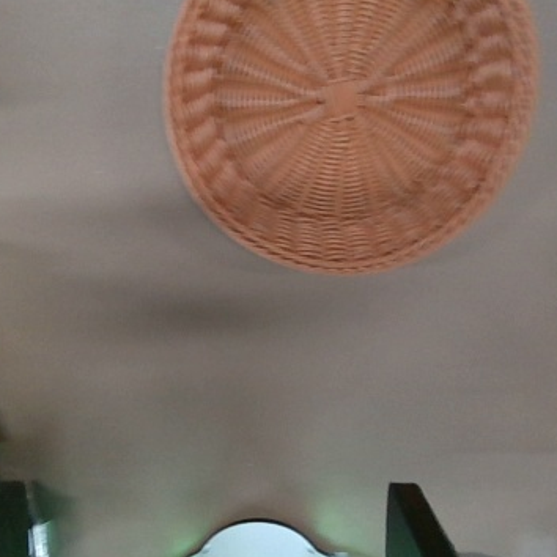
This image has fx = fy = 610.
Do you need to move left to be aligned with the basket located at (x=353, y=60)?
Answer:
No
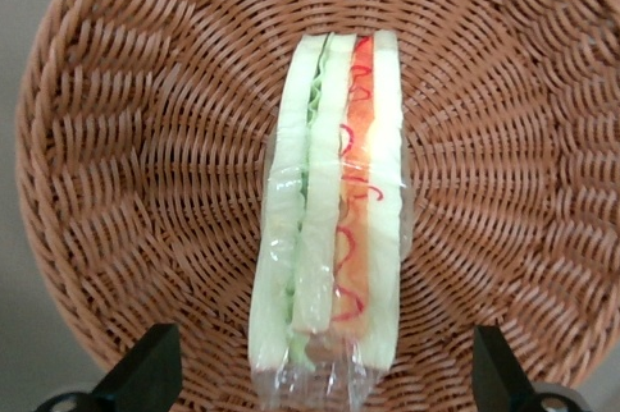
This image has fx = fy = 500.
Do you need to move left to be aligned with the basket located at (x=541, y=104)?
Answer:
No
